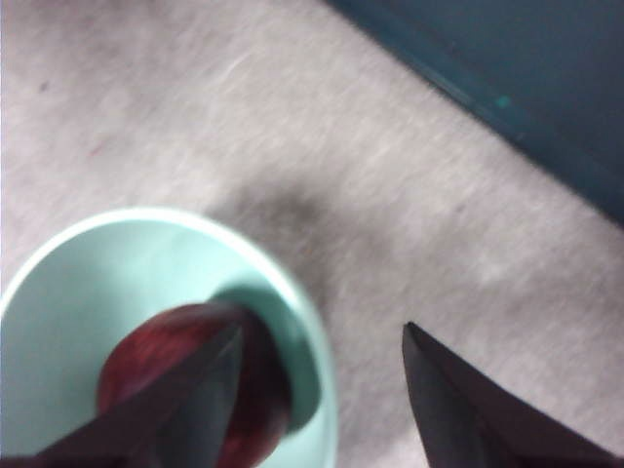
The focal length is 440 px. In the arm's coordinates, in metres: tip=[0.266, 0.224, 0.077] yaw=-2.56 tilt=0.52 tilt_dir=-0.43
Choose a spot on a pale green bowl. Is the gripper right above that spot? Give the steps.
Pale green bowl: at (124, 265)
Spot straight below the gripper: (323, 338)
Gap right in the picture ≈ -0.078 m
Gap up in the picture ≈ 0.019 m
Picture right, in the arm's axes = (cos(yaw), sin(yaw)) = (cos(-2.56), sin(-2.56)) = (-0.836, -0.549)
Picture up, in the arm's axes = (-sin(yaw), cos(yaw)) = (0.549, -0.836)
Move = gap right × picture right + gap up × picture up = -0.078 × (-0.836, -0.549) + 0.019 × (0.549, -0.836) = (0.076, 0.027) m
Goal = tip + move = (0.266, 0.224) + (0.076, 0.027) = (0.342, 0.251) m
Length of the move = √(0.076² + 0.027²) = 0.081 m
Lined up (within 0.02 m)? 0.081 ≥ 0.02, so no
